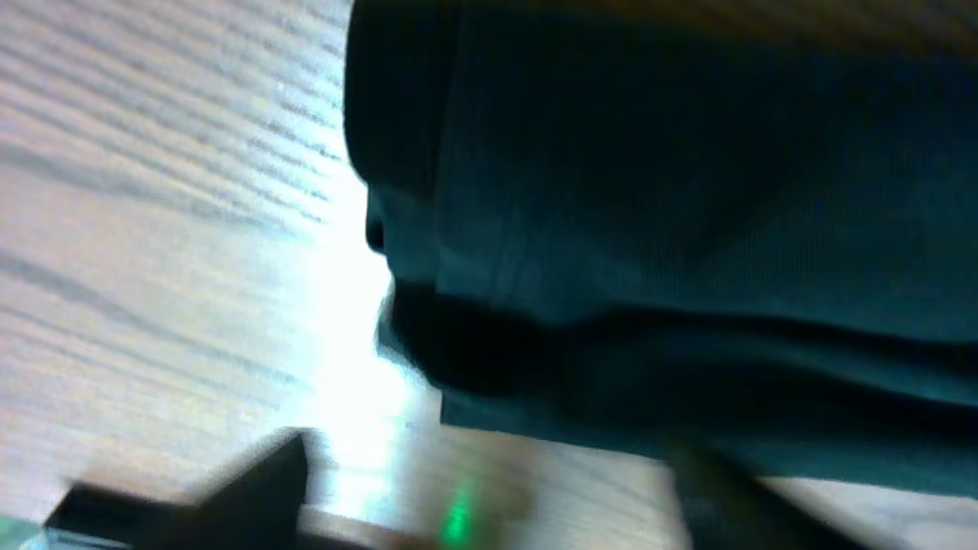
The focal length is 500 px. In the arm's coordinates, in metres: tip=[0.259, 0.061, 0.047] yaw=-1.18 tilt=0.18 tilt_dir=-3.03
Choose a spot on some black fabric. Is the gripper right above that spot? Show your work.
Black fabric: at (674, 213)
Going straight down, the gripper lands at: (499, 293)
Gap right in the picture ~ 0.041 m
Gap up in the picture ~ 0.028 m
Picture right, in the arm's axes = (cos(yaw), sin(yaw)) = (cos(-1.18), sin(-1.18)) = (0.381, -0.925)
Picture up, in the arm's axes = (-sin(yaw), cos(yaw)) = (0.925, 0.381)
Move = gap right * picture right + gap up * picture up = 0.041 * (0.381, -0.925) + 0.028 * (0.925, 0.381) = (0.042, -0.027) m
Goal = tip + move = (0.259, 0.061) + (0.042, -0.027) = (0.301, 0.034) m
Distance to move = sqrt(0.042**2 + (-0.027)**2) = 0.050 m
Lined up (within 0.02 m)? 0.050 >= 0.02, so no
